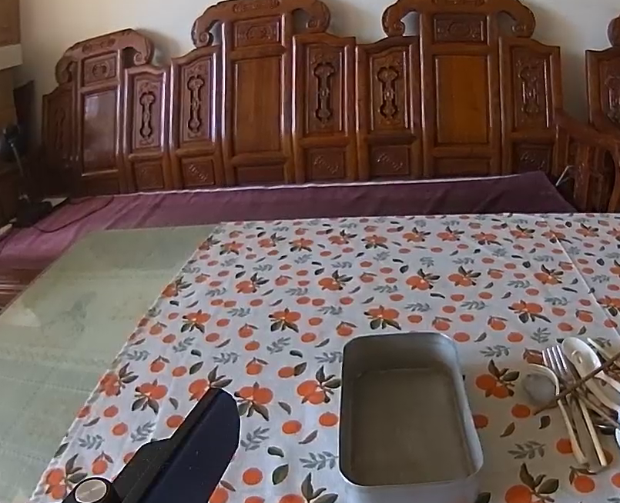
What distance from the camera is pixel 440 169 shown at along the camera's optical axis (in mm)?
1540

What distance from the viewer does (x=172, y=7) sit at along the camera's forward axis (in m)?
1.633

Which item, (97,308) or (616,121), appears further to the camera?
(616,121)

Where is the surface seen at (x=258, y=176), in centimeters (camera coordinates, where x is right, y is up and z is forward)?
(-19.1, 26.5, 168.5)

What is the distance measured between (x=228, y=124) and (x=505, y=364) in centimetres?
140.2

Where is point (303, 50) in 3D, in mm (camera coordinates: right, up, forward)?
(-49, 697, 1558)

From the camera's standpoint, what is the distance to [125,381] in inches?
23.30

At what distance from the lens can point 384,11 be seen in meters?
1.493

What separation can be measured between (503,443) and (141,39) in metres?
1.839

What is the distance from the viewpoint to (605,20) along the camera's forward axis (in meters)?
1.313

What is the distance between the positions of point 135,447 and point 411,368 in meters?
0.339

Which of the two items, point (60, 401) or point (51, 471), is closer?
point (51, 471)

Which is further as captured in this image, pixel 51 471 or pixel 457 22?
pixel 457 22

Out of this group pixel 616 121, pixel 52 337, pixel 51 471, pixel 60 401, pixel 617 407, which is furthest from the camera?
pixel 616 121

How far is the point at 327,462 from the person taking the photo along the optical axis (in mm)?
437

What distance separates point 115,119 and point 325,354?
1.587 m

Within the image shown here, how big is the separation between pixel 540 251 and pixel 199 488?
0.797 metres

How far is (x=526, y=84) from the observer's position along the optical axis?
1.415m

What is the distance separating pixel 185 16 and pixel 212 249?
1.180 m

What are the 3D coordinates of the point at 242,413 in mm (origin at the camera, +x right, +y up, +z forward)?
(-84, -182, 519)

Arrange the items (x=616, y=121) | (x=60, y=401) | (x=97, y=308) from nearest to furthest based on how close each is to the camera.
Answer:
1. (x=60, y=401)
2. (x=97, y=308)
3. (x=616, y=121)

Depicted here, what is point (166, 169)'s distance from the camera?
1.758m

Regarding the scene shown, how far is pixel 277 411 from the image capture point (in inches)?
20.27
